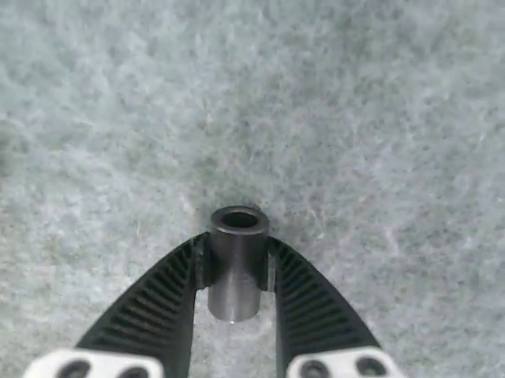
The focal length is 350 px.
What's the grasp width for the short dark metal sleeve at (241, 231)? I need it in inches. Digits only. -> 0.7
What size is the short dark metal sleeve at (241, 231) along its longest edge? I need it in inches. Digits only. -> 1.5
